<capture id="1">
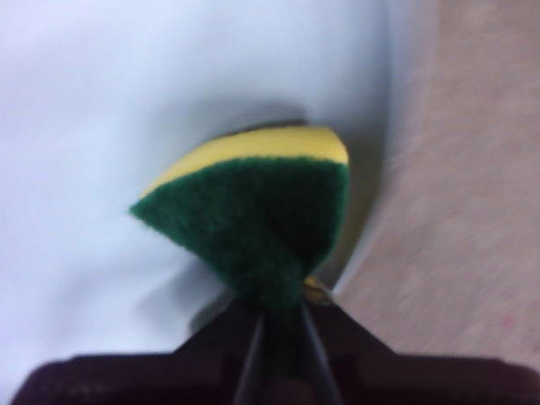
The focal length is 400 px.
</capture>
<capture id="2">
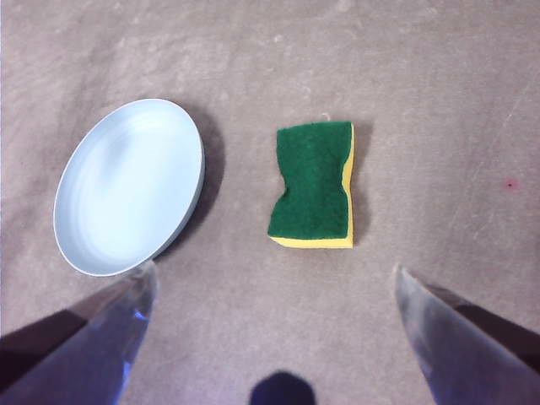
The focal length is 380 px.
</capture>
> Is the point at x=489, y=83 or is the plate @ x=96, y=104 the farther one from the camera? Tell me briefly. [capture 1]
The point at x=489, y=83 lies farther out.
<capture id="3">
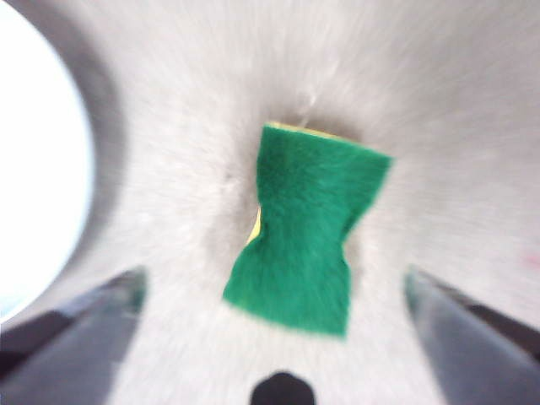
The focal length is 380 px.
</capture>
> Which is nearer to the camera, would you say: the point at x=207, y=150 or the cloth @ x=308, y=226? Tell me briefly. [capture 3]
The cloth @ x=308, y=226 is closer.
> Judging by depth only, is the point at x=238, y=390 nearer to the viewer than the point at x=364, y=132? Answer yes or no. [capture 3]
Yes
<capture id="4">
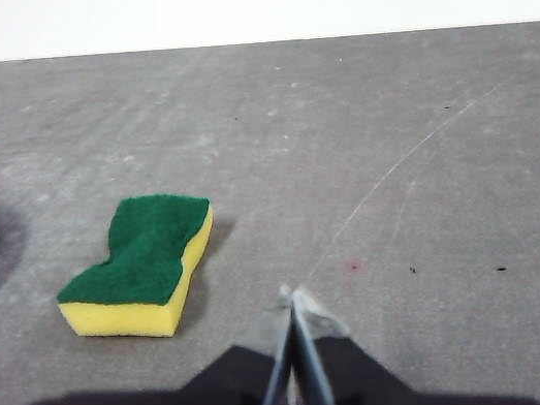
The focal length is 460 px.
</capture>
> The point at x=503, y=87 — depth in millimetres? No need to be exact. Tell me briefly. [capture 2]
Looks like 297 mm.
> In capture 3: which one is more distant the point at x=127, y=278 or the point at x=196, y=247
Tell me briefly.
The point at x=196, y=247, I'd say.
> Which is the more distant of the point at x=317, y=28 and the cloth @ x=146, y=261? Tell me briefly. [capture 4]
The point at x=317, y=28 lies farther out.
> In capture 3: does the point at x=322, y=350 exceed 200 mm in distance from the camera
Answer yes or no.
No
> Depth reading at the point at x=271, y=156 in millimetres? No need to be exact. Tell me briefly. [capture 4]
Approximately 436 mm.
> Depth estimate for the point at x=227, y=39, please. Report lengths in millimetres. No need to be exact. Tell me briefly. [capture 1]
157 mm or so.
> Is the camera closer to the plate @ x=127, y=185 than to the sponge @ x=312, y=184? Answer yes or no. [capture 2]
No
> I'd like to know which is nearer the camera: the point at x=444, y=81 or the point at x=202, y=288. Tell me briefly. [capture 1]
The point at x=202, y=288 sits closer.
